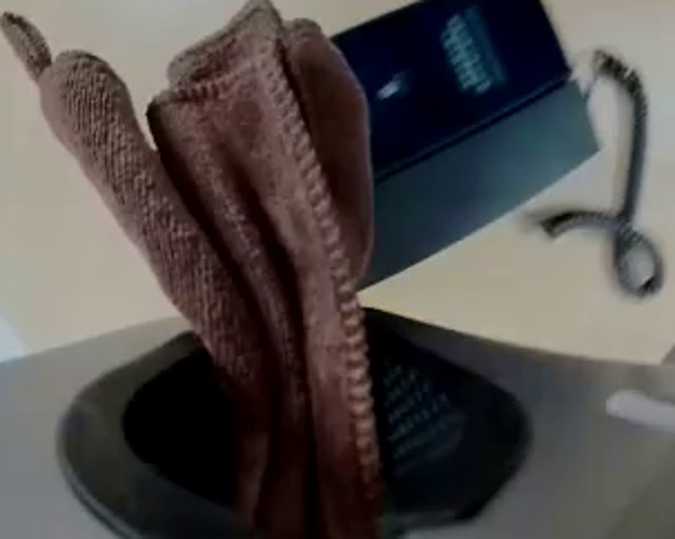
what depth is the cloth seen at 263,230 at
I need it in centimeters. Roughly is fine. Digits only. 8
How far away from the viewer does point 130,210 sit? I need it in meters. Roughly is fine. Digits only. 0.07
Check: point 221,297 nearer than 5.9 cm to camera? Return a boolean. false
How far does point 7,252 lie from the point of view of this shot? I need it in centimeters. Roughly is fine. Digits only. 37
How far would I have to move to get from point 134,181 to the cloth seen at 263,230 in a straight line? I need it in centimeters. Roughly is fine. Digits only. 3
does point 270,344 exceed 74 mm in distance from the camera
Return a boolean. true
